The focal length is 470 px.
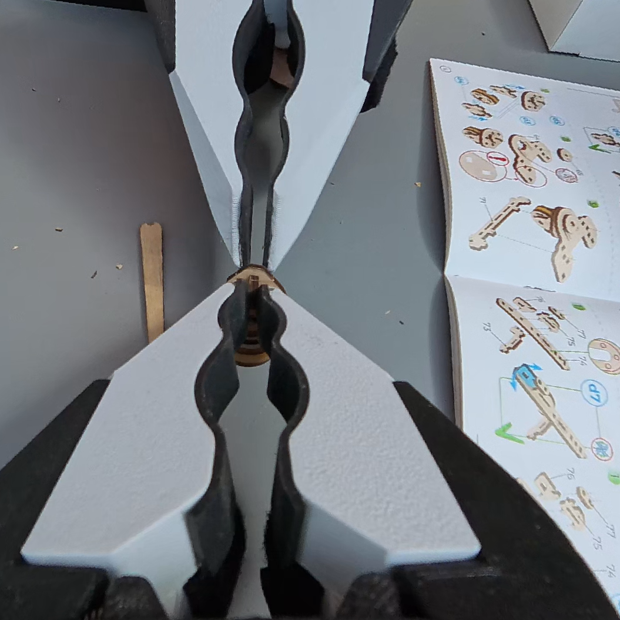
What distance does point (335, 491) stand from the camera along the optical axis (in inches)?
2.85

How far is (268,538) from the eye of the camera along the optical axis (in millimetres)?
144

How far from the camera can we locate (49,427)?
7.9 cm

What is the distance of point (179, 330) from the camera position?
4.23 inches

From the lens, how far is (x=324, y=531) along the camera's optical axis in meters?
0.068

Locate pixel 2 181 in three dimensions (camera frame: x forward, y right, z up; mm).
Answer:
(193, -133, 55)

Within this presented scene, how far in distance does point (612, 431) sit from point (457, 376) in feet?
0.187

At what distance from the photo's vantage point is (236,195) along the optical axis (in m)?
0.148

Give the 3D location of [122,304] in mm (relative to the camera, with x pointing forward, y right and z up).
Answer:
(175, -73, 2)

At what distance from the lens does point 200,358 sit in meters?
0.098

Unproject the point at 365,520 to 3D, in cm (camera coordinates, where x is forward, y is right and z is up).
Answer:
(6.8, 0.8, -3.1)

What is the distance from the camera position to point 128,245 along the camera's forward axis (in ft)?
0.620

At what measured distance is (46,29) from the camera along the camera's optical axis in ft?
0.810
